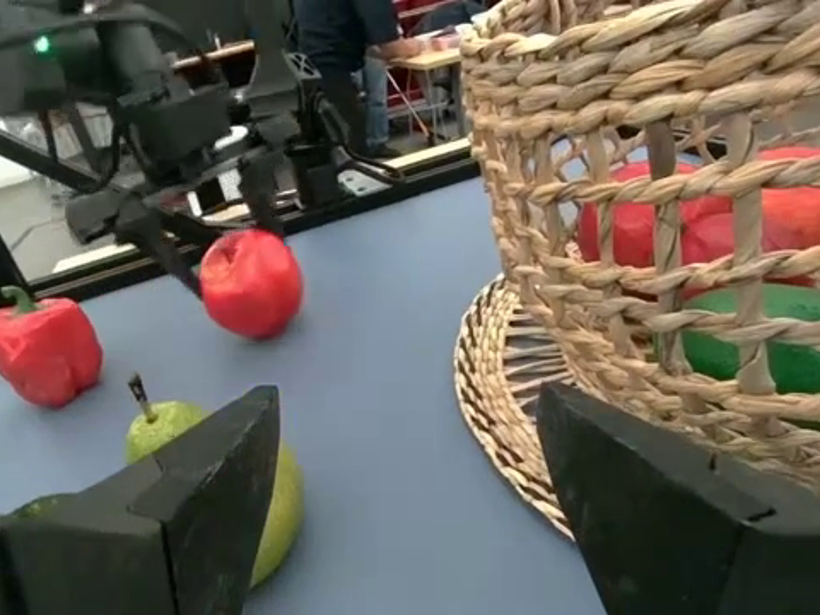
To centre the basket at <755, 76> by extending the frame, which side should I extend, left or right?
right
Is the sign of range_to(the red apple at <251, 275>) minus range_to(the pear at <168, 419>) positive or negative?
positive
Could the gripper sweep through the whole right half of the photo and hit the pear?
no
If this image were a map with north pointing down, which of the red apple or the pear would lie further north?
the pear
